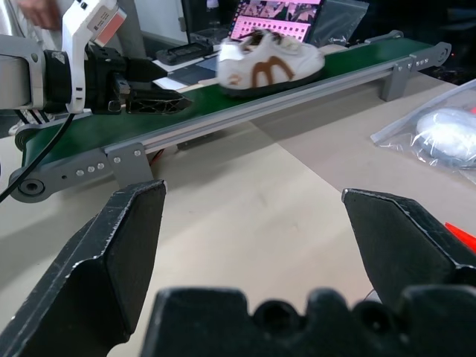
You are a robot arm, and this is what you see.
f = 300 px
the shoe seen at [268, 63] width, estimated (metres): 0.077
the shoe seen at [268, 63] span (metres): 0.140
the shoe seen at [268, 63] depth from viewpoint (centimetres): 36.6
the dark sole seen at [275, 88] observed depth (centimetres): 39.0
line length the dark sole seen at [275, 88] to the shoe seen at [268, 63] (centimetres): 3.6
